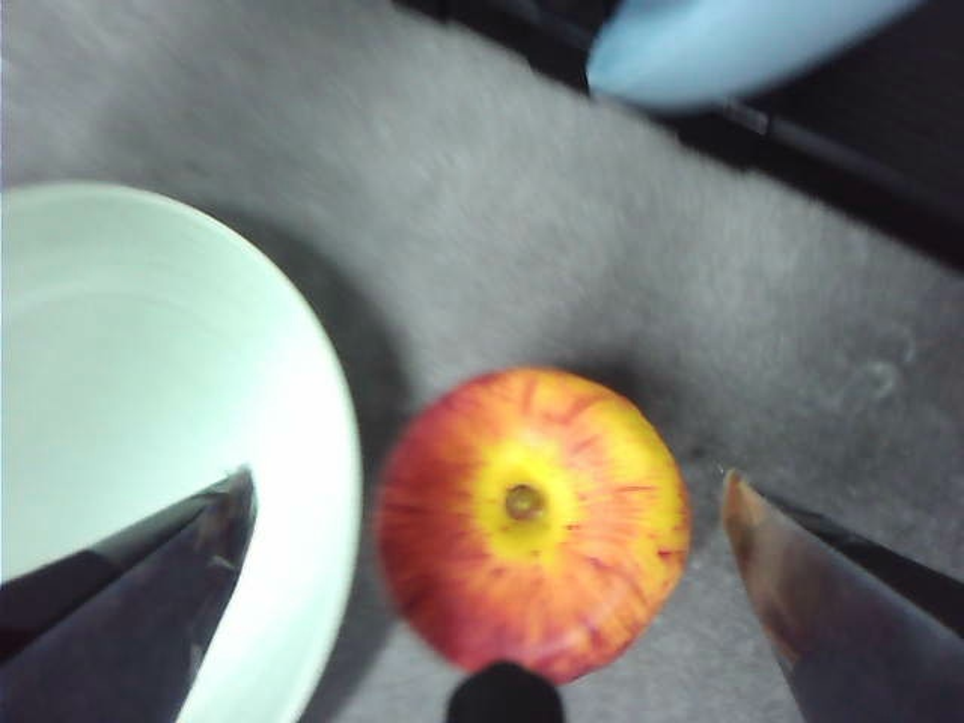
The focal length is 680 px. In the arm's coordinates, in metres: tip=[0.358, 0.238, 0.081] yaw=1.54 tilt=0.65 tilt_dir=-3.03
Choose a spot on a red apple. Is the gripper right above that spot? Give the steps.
Red apple: pixel (533, 518)
Spot straight below the gripper: (496, 492)
Gap right in the picture ≈ 0.007 m
Gap up in the picture ≈ -0.006 m
Picture right, in the arm's axes = (cos(yaw), sin(yaw)) = (cos(1.54), sin(1.54)) = (0.031, 1.000)
Picture up, in the arm's axes = (-sin(yaw), cos(yaw)) = (-1.000, 0.031)
Move = gap right * picture right + gap up * picture up = 0.007 * (0.031, 1.000) + (-0.006) * (-1.000, 0.031) = (0.006, 0.007) m
Goal = tip + move = (0.358, 0.238) + (0.006, 0.007) = (0.364, 0.245) m
Length of the move = sqrt(0.006^2 + 0.007^2) = 0.009 m
Lined up (within 0.02 m)? 0.009 < 0.02, so yes
